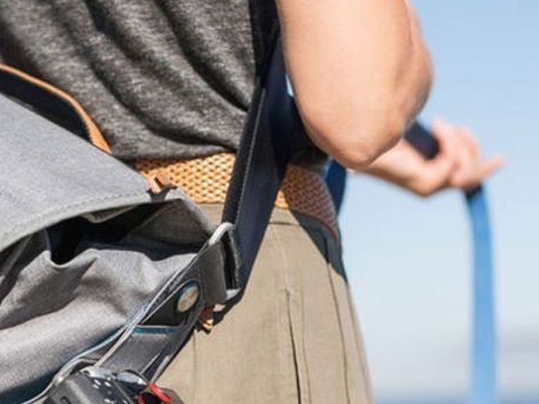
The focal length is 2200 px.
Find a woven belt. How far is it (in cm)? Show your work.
Location: (217, 182)
Edge pixels: (133, 164), (335, 206)
Apparent size = sqrt((335 - 133)**2 + (206 - 164)**2) = 206 px
Actual size ~ 12.3 cm
Depth = focal length * actual size / apparent size = 2200 * 12.3 / 206 = 131.4 cm
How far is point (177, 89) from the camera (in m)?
1.294
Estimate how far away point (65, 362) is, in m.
1.227
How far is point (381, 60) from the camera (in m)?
1.224
